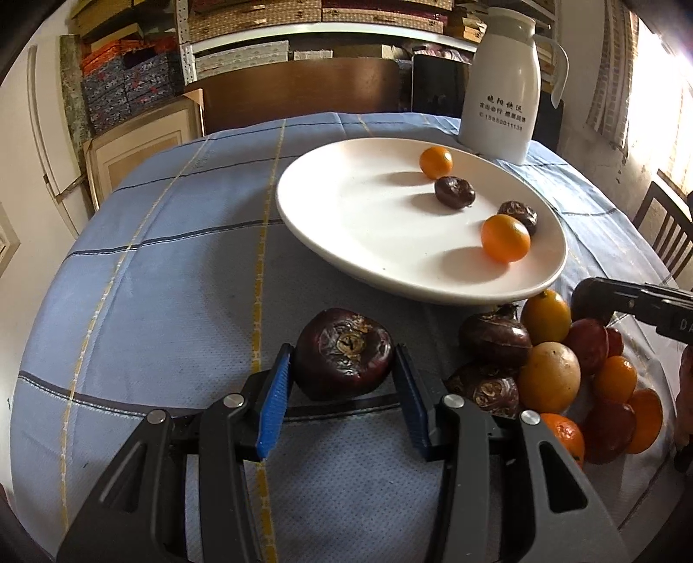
the dark brown fruit located at x=342, y=356 is the destination; in depth from the camera, the white plate located at x=359, y=202 goes closer
Sliding the white plate located at x=359, y=202 over to the dark brown fruit located at x=342, y=356 would move it in the image in this vertical direction: down.
